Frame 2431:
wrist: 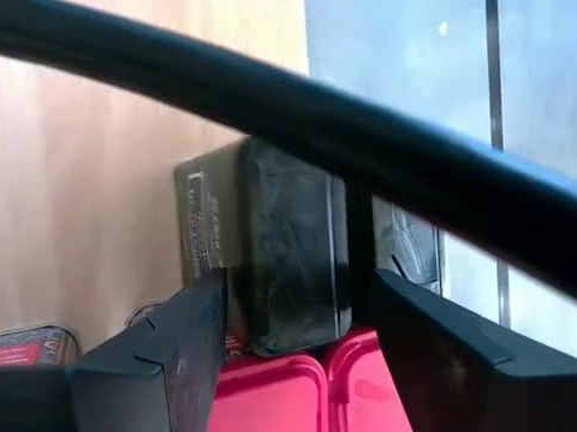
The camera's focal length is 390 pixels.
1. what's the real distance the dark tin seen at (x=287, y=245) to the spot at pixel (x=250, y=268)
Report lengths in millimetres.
11 mm
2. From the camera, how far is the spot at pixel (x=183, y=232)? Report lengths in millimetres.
159 mm
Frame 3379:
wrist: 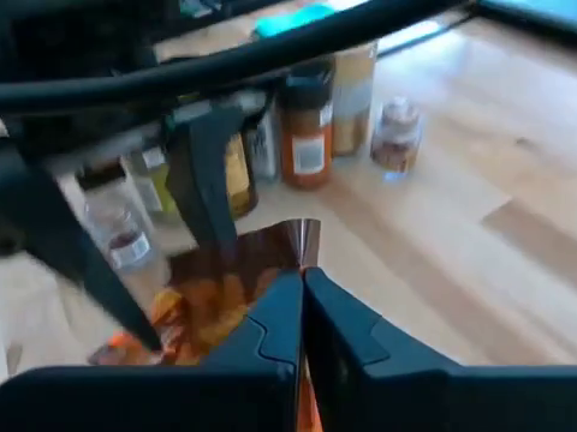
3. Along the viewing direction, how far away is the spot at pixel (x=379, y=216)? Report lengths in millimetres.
327 mm
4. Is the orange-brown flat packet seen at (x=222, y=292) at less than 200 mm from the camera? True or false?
True
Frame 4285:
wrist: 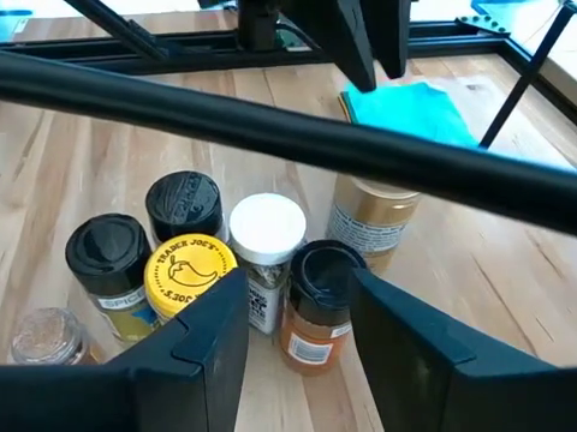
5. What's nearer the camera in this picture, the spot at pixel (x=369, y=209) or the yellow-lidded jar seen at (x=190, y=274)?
The yellow-lidded jar seen at (x=190, y=274)
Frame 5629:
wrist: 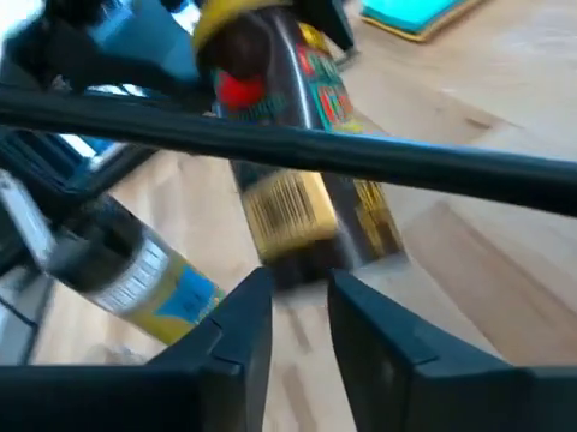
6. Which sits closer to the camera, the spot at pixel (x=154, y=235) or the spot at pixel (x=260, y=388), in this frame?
The spot at pixel (x=260, y=388)
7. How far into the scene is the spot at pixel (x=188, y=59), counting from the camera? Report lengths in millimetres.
160 mm
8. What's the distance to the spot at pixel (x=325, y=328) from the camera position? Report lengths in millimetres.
199 mm
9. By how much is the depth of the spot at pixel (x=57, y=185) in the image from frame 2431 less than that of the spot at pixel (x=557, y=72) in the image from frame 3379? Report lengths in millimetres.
319 mm
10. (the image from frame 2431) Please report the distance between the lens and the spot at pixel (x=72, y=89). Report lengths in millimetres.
146 mm
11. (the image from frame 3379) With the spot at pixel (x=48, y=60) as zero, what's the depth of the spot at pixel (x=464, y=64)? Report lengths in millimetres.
357 mm
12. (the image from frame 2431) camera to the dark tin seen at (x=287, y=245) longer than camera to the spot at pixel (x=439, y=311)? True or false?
True
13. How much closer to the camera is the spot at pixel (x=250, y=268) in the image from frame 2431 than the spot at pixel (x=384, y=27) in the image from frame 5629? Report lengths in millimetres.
280 mm
